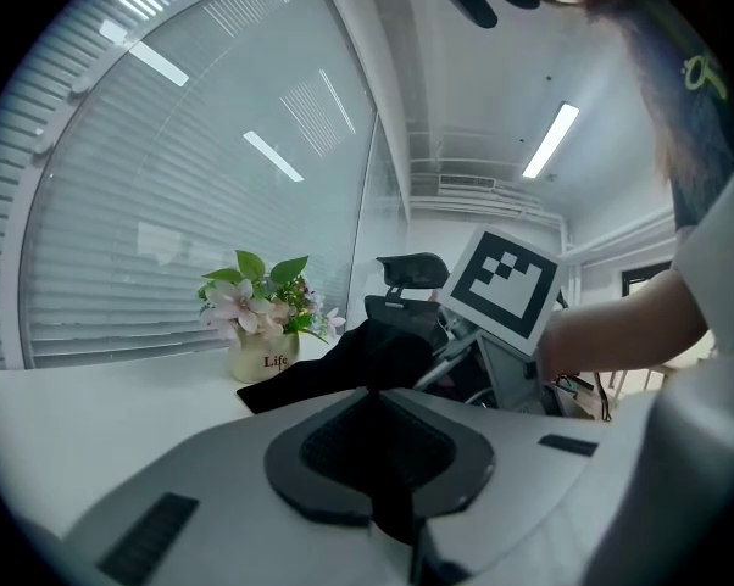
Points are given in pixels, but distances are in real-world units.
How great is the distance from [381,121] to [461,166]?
2120 mm

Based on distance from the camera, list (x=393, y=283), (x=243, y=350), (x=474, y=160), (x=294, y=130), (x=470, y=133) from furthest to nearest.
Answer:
(x=474, y=160), (x=470, y=133), (x=393, y=283), (x=294, y=130), (x=243, y=350)

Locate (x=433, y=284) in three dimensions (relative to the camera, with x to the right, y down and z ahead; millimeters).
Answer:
(283, -36, 757)

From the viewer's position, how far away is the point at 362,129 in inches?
36.50

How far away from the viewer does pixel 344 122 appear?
2.379ft

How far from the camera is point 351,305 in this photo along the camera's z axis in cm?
105.7

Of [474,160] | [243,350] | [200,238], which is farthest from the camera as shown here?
[474,160]

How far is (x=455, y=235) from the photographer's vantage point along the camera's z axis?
3.104 meters

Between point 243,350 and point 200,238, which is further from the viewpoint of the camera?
point 200,238

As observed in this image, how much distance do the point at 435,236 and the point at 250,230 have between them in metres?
3.310

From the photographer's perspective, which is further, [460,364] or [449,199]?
[449,199]

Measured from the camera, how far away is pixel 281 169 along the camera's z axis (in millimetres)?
461

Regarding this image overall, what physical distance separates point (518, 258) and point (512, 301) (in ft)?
0.090

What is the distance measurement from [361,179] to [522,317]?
117.3 centimetres

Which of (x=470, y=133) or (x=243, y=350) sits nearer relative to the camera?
(x=243, y=350)

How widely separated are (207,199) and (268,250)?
216 mm

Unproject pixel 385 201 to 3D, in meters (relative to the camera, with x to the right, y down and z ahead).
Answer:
(0.178, -0.864, 1.619)

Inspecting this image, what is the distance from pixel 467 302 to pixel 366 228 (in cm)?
116.5

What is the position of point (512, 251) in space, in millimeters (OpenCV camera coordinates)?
(90, -26, 94)

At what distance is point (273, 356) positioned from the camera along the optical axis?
259mm

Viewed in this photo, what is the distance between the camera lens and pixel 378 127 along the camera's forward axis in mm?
1176

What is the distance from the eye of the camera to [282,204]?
500mm

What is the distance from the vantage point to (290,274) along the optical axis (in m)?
0.267
